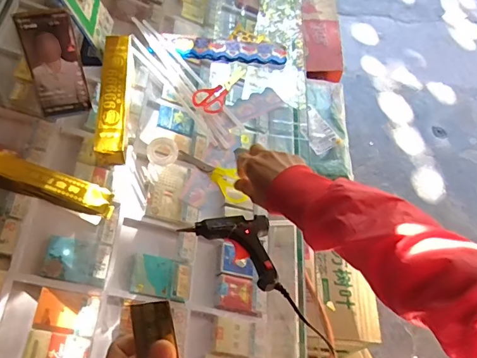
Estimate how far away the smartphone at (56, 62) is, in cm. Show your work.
Edge pixels: (38, 10), (66, 114)
True span across the view ~ 16.0 cm
Span in pixels = sqrt((66 - 38)**2 + (114 - 10)**2) = 108 px
Focal length ~ 420 px
Distance = focal length * true span / span in pixels = 420 * 16.0 / 108 = 62.2 cm
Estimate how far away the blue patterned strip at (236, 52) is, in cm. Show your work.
Edge pixels: (175, 47), (286, 55)
True span across the view ~ 20.1 cm
Span in pixels = sqrt((286 - 175)**2 + (55 - 47)**2) = 111 px
Distance = focal length * true span / span in pixels = 420 * 20.1 / 111 = 76.1 cm
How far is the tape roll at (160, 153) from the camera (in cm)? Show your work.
Edge pixels: (146, 150), (179, 150)
True span across the view ~ 5.1 cm
Span in pixels = 179 - 146 = 33 px
Distance = focal length * true span / span in pixels = 420 * 5.1 / 33 = 64.9 cm
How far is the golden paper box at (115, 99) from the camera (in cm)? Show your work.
Edge pixels: (119, 35), (109, 165)
True span across the view ~ 20.6 cm
Span in pixels = sqrt((119 - 109)**2 + (165 - 35)**2) = 130 px
Distance = focal length * true span / span in pixels = 420 * 20.6 / 130 = 66.6 cm
